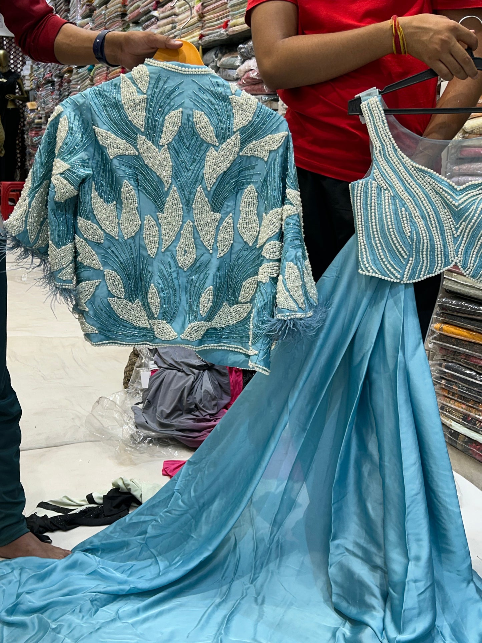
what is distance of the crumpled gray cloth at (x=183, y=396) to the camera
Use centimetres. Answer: 286 cm
